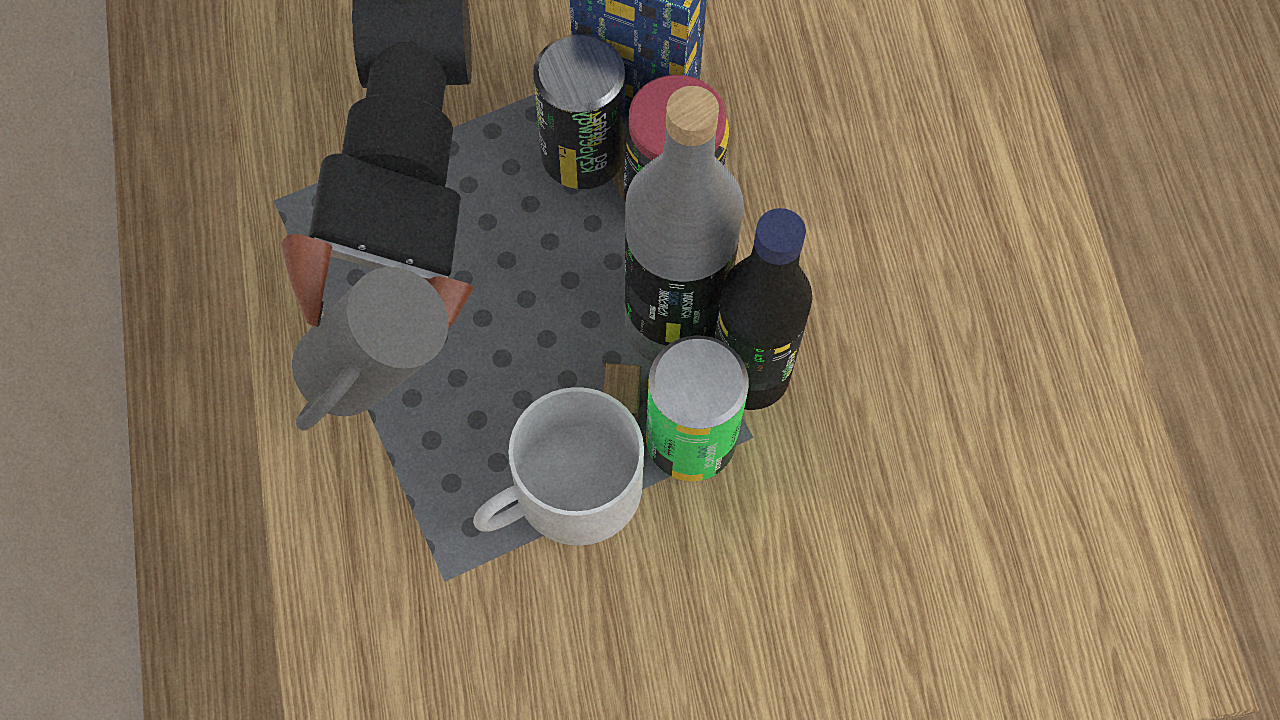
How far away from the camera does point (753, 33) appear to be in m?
1.230

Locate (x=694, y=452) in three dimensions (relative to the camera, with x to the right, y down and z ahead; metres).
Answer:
(0.037, 0.063, 1.017)

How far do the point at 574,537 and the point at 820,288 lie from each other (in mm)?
275

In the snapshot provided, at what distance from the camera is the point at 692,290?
991mm

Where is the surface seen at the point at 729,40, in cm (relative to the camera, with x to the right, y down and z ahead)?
(7.4, -26.3, 122.8)

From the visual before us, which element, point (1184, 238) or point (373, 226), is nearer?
point (373, 226)

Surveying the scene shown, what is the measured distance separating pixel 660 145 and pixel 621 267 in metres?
0.127

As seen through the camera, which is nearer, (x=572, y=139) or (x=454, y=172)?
(x=572, y=139)

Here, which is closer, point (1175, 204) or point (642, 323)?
point (642, 323)

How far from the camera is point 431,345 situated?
946mm

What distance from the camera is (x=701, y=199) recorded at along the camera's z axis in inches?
35.98

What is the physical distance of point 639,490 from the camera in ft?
3.427

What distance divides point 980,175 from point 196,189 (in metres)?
1.308

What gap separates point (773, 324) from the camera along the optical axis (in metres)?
0.968

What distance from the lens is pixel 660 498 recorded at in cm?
107.8

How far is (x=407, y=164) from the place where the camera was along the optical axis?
1.013 metres

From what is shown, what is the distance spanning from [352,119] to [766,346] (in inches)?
12.74

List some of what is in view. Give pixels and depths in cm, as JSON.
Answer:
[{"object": "can", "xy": [580, 110], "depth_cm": 106.2}, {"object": "bottle", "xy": [767, 306], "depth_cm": 95.6}]
